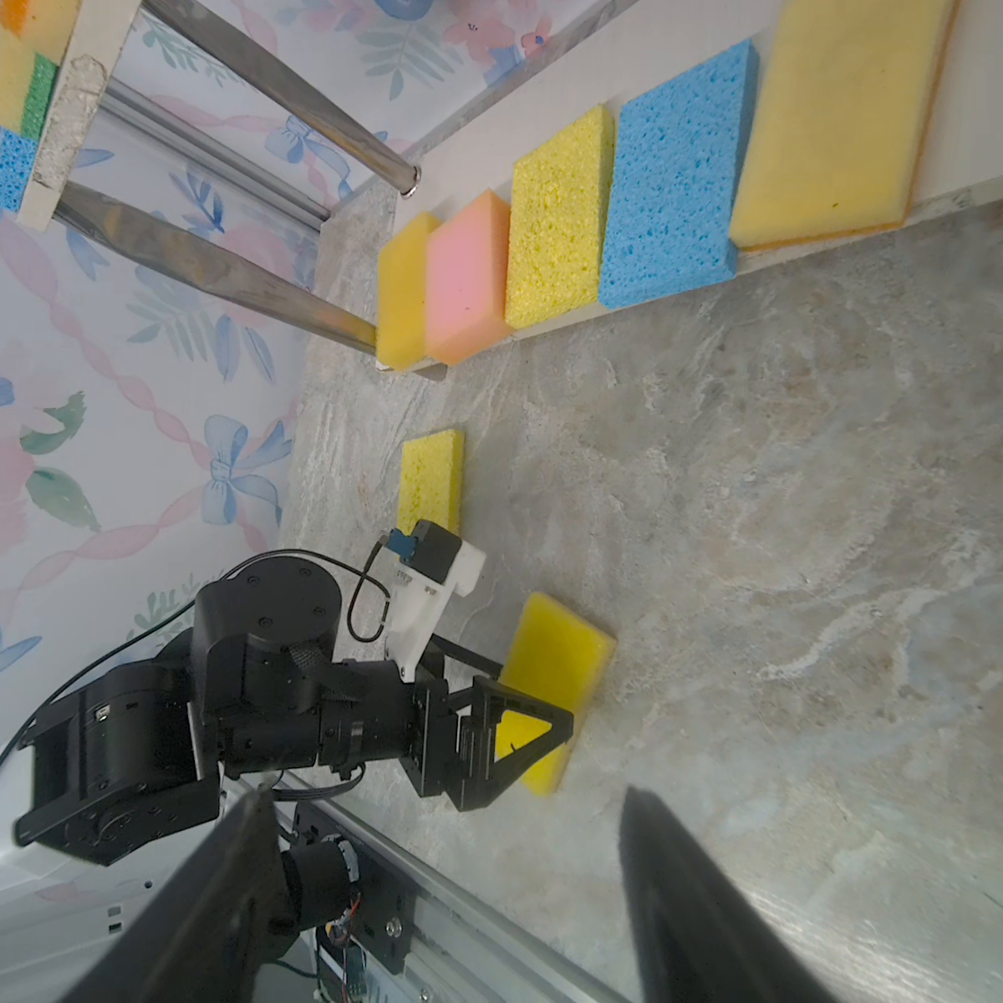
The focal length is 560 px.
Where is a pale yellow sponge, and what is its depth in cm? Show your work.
Location: (564, 175)
Opposite edges: (546, 319), (568, 126)
Apparent span = sqrt((568 - 546)^2 + (319 - 126)^2) = 194 px
Actual span: about 12.7 cm
Depth = focal length * actual span / apparent span = 560 * 12.7 / 194 = 36.7 cm
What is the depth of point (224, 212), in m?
0.800
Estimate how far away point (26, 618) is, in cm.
62.9
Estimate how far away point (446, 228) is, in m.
0.448
